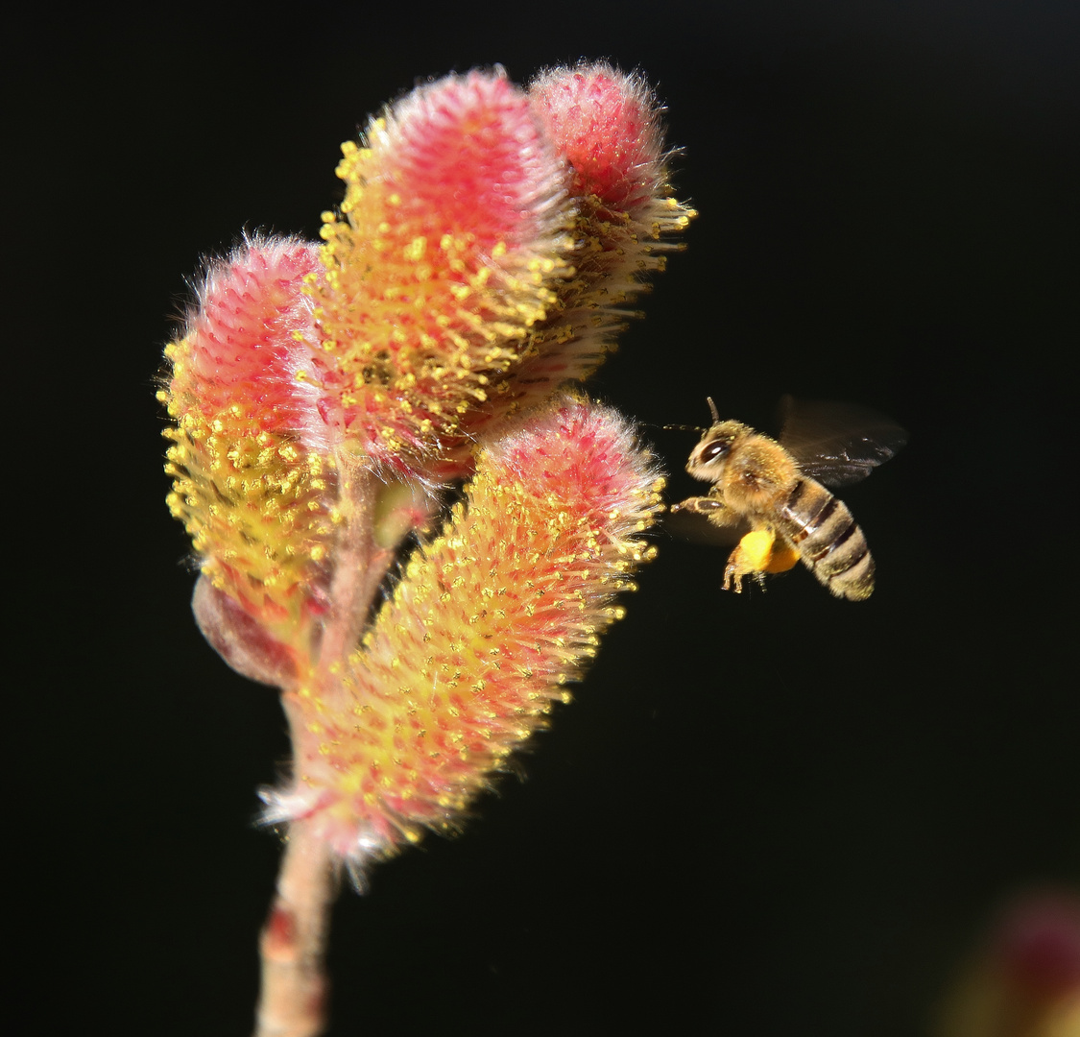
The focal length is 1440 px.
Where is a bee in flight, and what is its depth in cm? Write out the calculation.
Position in the image: (794, 492)
Edges: (673, 513), (906, 440)
Size in pixels = sqrt((906 - 673)^2 + (513 - 440)^2) = 244 px
Physical size ≈ 1.4 cm
Depth = focal length * physical size / size in pixels = 1440 * 1.4 / 244 = 8.3 cm
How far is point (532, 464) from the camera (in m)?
0.058
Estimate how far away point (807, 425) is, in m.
0.082
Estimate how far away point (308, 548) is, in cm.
6.4
